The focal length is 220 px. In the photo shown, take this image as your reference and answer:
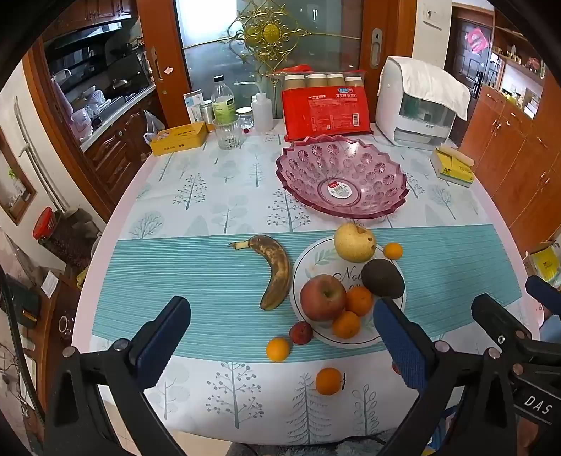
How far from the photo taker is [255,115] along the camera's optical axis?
0.62m

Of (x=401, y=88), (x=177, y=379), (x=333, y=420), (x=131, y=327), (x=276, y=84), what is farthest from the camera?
(x=276, y=84)

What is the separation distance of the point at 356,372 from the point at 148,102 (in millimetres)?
2252

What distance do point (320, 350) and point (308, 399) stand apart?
0.08m

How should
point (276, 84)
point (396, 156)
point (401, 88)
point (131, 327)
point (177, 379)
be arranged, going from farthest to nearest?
point (276, 84), point (396, 156), point (401, 88), point (131, 327), point (177, 379)

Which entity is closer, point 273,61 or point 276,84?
point 273,61

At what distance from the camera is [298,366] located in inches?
10.40

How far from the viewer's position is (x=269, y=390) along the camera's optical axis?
0.24m

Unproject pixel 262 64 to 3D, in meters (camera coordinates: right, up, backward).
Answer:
(-0.059, 0.560, -0.593)

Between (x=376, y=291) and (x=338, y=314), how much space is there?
78 millimetres

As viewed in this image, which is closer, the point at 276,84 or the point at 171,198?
the point at 171,198

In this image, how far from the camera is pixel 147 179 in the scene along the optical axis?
547 millimetres

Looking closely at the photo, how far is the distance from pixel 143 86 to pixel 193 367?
2292 millimetres

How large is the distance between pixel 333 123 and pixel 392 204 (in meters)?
0.34

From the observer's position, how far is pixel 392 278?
0.30m

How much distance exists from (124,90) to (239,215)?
192.9 centimetres

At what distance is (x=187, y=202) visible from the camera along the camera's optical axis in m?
0.47

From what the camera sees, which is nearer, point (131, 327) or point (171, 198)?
point (131, 327)

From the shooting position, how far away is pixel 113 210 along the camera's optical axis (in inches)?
45.25

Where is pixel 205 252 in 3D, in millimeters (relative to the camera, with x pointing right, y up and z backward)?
(-139, -45, -387)

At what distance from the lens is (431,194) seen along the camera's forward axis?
0.47 m

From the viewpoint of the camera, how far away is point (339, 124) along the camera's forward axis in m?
0.58

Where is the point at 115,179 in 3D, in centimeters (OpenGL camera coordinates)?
(-116.8, 35.5, -119.6)
